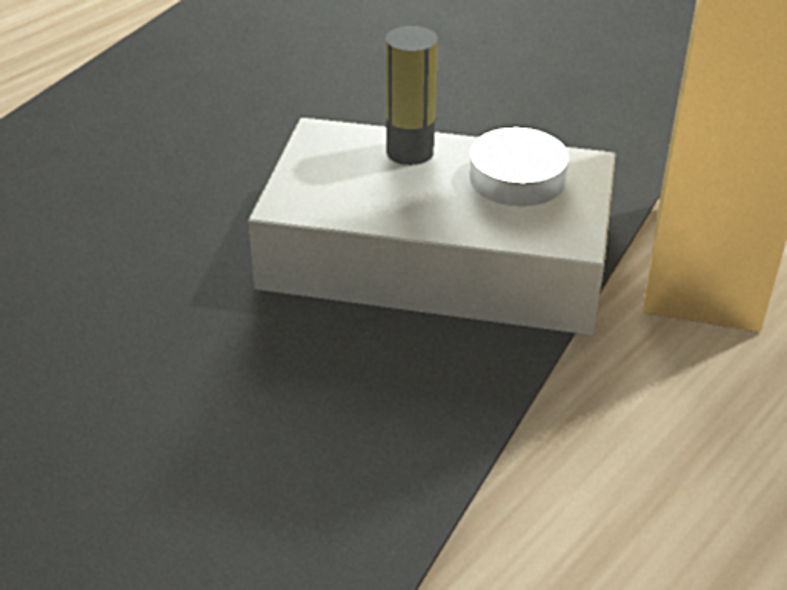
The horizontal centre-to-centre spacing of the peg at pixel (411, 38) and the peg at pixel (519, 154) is 3 centimeters.
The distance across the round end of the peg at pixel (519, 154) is 3 centimeters.
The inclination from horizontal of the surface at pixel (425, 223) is 0°.
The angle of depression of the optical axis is 40°.
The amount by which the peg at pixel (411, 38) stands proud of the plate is 4 centimeters.
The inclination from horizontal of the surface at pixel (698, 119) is 90°.
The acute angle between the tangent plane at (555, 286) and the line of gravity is 0°.
